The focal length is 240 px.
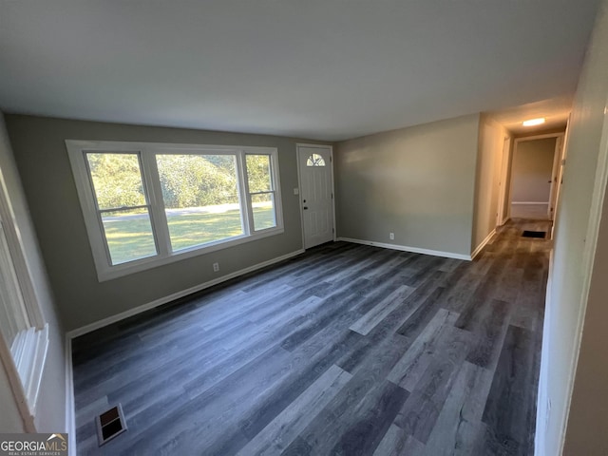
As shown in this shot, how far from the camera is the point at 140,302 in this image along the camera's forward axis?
2.97m

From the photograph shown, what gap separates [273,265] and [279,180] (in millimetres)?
1534

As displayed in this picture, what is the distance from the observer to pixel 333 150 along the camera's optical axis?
5.30 m

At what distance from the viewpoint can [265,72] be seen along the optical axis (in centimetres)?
174

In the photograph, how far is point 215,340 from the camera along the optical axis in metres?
2.33

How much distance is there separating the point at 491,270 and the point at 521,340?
165 centimetres

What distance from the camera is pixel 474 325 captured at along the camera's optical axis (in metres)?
2.26

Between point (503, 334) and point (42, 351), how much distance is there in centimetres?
328

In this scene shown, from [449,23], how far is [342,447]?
2374mm

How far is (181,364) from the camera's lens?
2.05m

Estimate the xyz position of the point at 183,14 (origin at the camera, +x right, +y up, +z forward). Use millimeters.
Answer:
(-550, 975, 1102)

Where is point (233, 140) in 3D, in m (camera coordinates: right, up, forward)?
(-1.09, 1.35, 3.70)

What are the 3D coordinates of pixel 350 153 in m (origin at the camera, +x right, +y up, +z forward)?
(0.97, 1.57, 5.07)

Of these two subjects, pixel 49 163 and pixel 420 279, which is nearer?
pixel 49 163

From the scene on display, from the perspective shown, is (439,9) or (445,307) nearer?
(439,9)

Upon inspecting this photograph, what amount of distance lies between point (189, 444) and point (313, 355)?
997 mm

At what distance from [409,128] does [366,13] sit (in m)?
3.33

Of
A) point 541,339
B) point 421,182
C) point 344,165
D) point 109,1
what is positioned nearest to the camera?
point 109,1

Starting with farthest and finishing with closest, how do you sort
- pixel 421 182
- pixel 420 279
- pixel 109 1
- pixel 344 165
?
1. pixel 344 165
2. pixel 421 182
3. pixel 420 279
4. pixel 109 1

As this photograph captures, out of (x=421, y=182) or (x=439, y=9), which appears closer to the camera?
(x=439, y=9)

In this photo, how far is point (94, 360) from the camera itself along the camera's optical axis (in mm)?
2164

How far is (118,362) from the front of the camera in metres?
2.12

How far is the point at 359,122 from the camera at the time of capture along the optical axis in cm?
347
